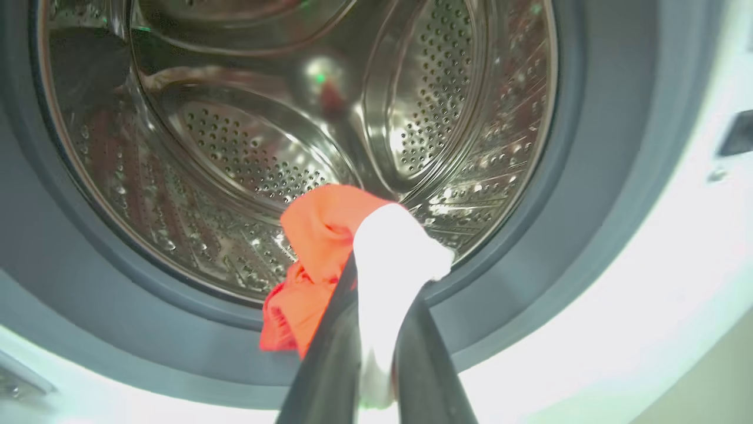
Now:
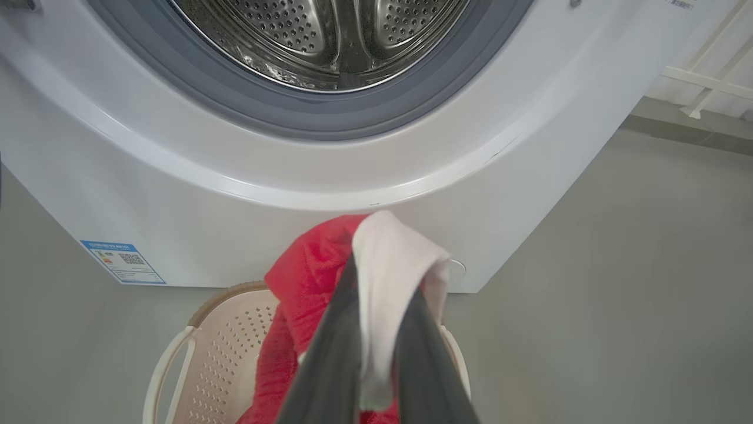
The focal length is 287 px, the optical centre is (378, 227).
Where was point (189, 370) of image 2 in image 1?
out of view
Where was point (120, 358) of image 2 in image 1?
out of view
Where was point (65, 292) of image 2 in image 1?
out of view
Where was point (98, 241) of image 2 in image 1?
out of view
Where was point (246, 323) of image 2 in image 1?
out of view
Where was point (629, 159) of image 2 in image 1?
hidden
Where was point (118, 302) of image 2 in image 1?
out of view
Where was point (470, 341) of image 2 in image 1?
out of view
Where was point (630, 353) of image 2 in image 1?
out of view
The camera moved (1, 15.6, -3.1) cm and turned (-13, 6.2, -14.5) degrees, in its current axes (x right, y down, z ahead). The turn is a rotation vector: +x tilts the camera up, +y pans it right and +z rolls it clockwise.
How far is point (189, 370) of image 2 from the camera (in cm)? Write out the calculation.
In image 1: out of view, so can't triangulate
Depth by eye ≈ 30.3 cm
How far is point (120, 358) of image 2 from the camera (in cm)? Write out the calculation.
In image 1: out of view, so can't triangulate
Depth by eye ≈ 41.4 cm
